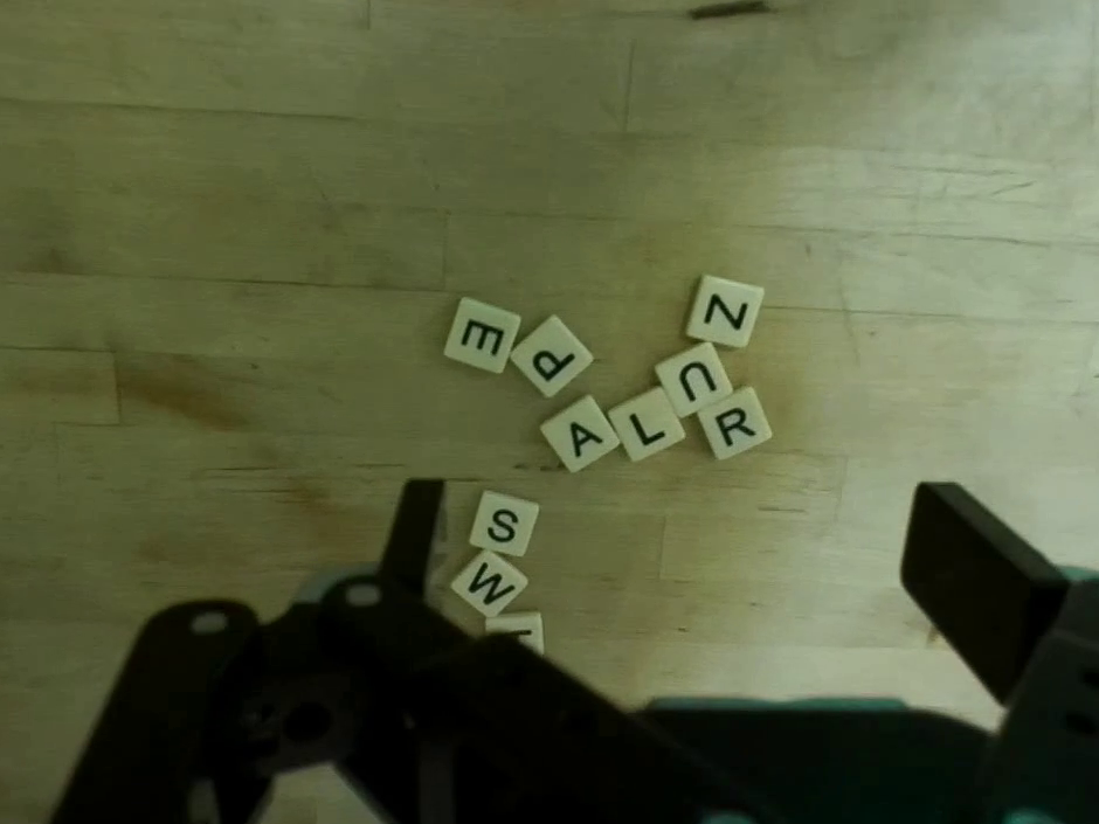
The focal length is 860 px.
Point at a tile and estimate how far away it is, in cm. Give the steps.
Position in the image: (648, 424)
Edges: (619, 438), (674, 410)
Size in pixels = sqrt((674 - 619)**2 + (438 - 410)**2) = 62 px
Actual size ~ 1.9 cm
Depth = focal length * actual size / size in pixels = 860 * 1.9 / 62 = 26.4 cm
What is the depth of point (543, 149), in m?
0.24
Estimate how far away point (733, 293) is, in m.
0.25
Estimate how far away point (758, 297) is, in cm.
25.3
